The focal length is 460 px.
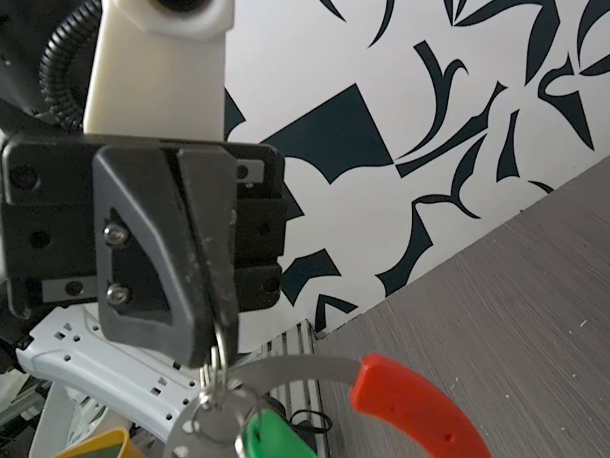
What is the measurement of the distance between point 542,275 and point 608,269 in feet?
0.269

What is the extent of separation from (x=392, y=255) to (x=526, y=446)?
40.4 cm

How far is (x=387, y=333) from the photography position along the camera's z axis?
65.9cm

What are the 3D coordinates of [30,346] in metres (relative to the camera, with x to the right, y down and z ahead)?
(-0.246, 0.101, 0.476)

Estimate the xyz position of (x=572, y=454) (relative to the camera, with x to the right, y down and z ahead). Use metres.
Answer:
(0.247, 0.195, 0.386)

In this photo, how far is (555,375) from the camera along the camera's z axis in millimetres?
451

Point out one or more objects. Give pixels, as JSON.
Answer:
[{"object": "small ring", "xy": [219, 358]}]

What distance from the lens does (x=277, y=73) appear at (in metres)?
0.659

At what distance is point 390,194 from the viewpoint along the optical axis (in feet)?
2.437

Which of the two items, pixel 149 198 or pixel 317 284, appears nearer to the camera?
pixel 149 198

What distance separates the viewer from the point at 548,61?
0.676 metres

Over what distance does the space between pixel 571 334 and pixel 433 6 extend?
1.509 ft

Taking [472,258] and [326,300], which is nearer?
[472,258]

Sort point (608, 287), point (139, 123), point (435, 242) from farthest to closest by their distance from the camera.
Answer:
1. point (435, 242)
2. point (608, 287)
3. point (139, 123)

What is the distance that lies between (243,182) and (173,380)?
0.329m

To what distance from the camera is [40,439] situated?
0.849 metres

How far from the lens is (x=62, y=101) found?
0.732 feet

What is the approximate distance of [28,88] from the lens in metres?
0.227
